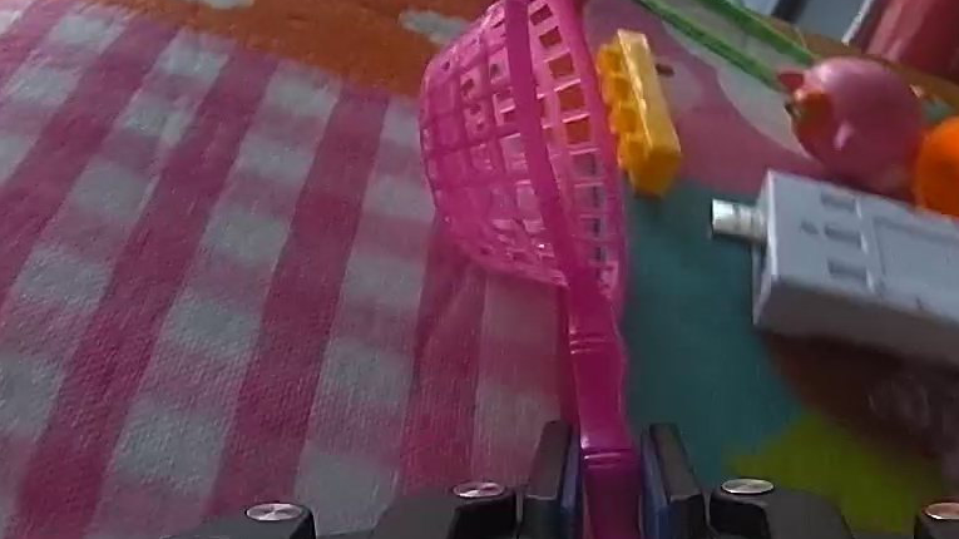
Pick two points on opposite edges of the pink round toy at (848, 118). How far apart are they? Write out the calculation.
Physical size ≈ 4.5 cm
Endpoints: (784, 99), (921, 140)
Apparent size = √((921 − 784)² + (140 − 99)²) = 143 px
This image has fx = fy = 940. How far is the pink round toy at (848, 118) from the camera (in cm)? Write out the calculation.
Depth = focal length × physical size ÷ apparent size = 940 × 4.5 ÷ 143 = 29.6 cm
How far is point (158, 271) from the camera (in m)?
0.174
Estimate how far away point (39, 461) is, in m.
0.132
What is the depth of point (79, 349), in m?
0.152
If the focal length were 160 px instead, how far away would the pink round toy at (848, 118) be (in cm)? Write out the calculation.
Depth = focal length × physical size ÷ apparent size = 160 × 4.5 ÷ 143 = 5.0 cm
